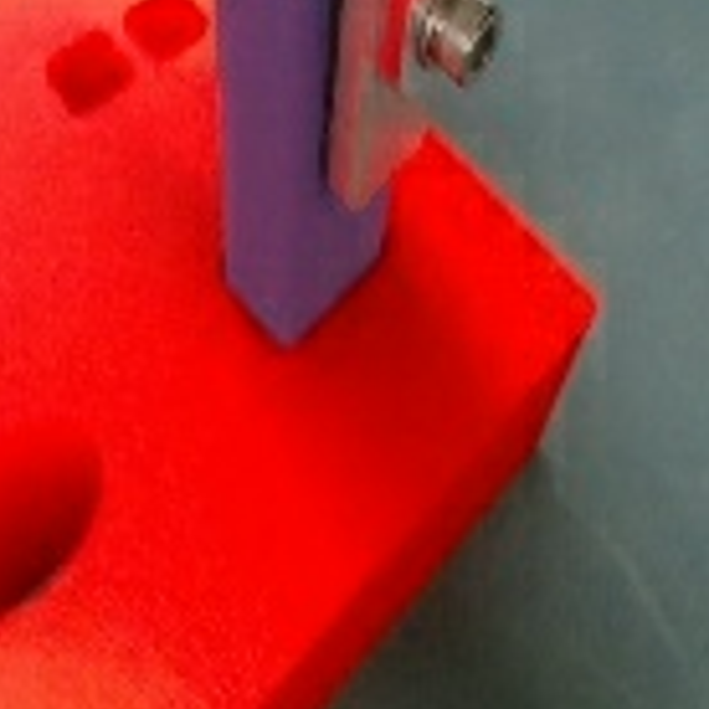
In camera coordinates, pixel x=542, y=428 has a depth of 0.22 metres.
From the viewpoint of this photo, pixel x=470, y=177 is 0.19 metres away.
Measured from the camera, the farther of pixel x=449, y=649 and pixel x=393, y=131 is pixel x=449, y=649.
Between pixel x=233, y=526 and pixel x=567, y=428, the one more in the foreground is pixel x=233, y=526.
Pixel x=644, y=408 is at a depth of 0.23 metres.
